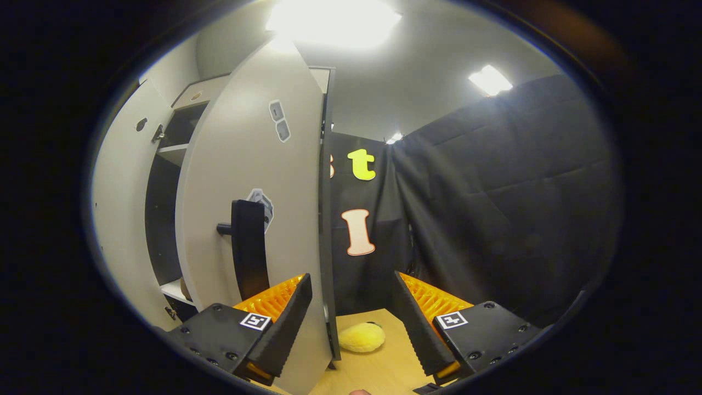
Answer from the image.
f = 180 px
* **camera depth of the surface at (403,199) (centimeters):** 111.6
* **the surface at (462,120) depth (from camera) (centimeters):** 69.9
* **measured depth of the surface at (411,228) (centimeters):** 104.4
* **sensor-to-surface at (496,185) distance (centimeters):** 55.4
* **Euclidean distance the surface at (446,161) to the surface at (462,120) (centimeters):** 28.0
